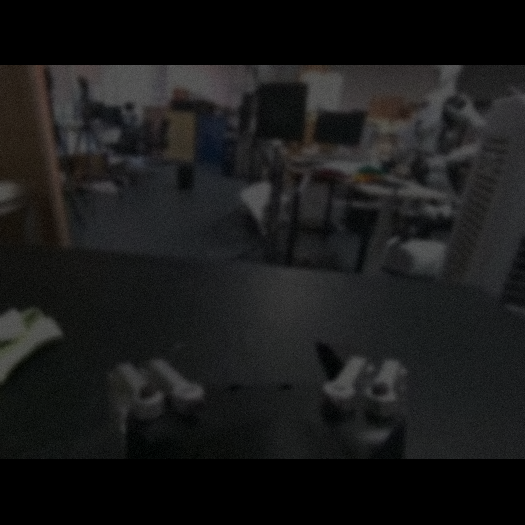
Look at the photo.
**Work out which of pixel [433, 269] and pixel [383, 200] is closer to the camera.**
Pixel [383, 200].

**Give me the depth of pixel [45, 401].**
~1.0 ft.

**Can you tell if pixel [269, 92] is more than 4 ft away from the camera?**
Yep.

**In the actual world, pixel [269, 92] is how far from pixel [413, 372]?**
~6.7 ft.

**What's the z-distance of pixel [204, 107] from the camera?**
~22.3 ft.

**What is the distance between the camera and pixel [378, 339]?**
~1.5 ft.

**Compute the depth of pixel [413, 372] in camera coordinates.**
~1.3 ft.

